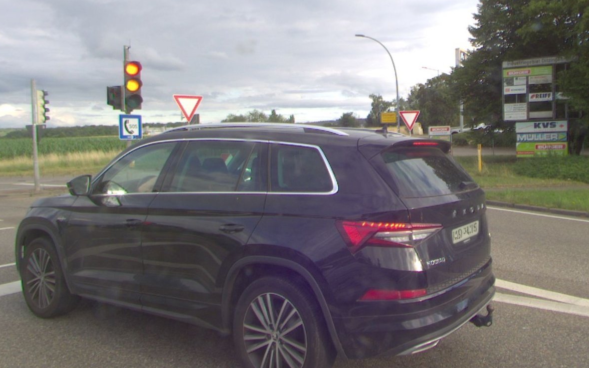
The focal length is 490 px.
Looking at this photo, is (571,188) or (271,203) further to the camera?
(571,188)

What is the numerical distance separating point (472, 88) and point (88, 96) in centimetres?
1848

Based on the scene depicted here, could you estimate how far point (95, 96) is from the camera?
20128 mm

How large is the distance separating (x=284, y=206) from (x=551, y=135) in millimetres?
23802

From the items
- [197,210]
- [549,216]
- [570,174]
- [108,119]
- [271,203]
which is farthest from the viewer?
[570,174]

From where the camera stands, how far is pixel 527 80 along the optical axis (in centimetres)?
2346

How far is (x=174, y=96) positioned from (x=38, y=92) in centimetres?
728

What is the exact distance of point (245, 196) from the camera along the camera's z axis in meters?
3.25

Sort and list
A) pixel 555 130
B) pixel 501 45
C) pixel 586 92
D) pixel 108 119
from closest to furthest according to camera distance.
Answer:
pixel 108 119 < pixel 586 92 < pixel 555 130 < pixel 501 45

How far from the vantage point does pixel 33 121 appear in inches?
727

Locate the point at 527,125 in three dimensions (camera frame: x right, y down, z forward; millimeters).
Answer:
(11949, -2825, 23645)

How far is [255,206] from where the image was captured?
10.9ft

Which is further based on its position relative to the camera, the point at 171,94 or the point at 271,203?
the point at 171,94

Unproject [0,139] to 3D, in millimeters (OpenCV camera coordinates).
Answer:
(-32071, -4951, 59197)

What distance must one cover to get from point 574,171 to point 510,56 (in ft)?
26.4

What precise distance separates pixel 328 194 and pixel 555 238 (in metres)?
6.40

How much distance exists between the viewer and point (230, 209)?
3.26 m

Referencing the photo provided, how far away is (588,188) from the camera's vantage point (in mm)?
15308

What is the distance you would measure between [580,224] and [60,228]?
8.73 metres

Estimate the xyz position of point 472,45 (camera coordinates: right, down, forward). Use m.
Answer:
(9.77, -7.30, 25.44)

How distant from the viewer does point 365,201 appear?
2.64m

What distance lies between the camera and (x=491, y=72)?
2473 cm

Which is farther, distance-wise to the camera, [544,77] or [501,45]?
[501,45]
